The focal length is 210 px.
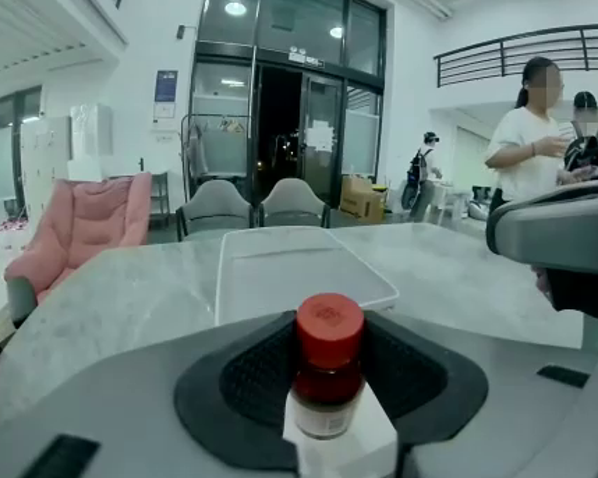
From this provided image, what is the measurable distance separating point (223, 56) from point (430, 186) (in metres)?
4.123

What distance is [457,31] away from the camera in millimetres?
2507

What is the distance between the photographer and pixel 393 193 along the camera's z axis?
4.323 meters

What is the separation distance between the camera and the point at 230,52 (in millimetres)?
2616

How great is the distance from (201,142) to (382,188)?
11.393 ft

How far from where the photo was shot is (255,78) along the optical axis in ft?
9.610

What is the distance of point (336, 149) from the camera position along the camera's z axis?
3.894m

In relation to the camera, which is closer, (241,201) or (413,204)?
(241,201)

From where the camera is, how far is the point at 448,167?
4.667m

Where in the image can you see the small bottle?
(329,361)

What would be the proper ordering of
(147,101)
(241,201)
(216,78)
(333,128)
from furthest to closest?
(333,128), (216,78), (147,101), (241,201)

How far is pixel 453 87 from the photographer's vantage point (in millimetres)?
3079

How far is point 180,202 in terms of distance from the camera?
121.42 inches

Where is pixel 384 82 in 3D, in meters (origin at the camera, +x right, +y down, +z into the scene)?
(1.800, -3.405, 3.586)

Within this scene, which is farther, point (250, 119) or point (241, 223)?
point (250, 119)

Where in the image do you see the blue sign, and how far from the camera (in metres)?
(165, 88), 2.363 metres

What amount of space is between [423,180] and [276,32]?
3.797 metres

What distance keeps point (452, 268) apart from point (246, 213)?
54.81 inches

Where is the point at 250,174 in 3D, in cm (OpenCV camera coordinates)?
(-86.9, -110.2, 354.5)

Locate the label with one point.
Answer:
(326, 414)
